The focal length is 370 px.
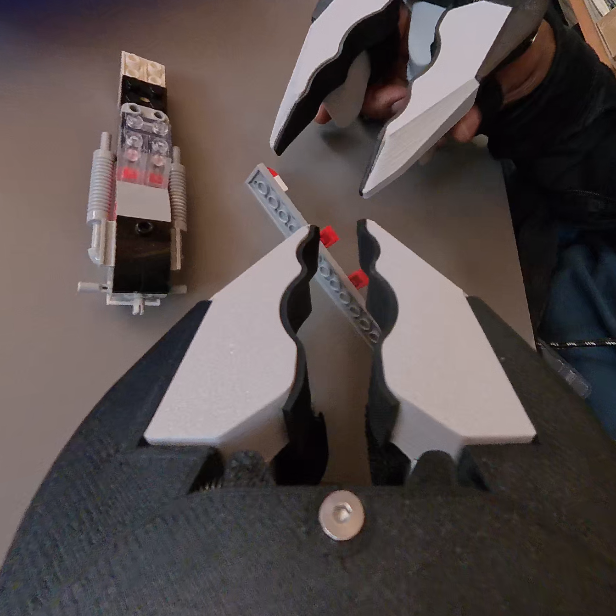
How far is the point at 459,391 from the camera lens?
0.235 feet

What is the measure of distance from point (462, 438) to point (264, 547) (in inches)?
1.40

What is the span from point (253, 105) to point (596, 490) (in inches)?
8.01

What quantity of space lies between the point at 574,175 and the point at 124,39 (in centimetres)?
34.1

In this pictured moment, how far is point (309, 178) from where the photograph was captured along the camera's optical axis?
19.6cm

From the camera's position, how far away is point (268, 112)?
0.633 ft

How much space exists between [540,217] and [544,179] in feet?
0.129

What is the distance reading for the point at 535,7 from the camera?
0.133 metres

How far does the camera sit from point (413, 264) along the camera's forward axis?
0.105 metres

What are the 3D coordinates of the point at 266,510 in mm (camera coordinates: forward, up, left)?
(55, -27, 5)

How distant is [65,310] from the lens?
5.05 inches

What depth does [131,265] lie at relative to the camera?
12.0 cm

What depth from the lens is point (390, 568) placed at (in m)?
0.049

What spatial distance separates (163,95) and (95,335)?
0.096 m

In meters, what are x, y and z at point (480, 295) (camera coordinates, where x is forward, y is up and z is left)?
(0.248, 0.011, -0.121)

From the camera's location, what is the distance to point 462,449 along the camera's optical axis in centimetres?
6.4

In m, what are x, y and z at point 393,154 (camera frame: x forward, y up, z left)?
(0.139, 0.063, -0.035)
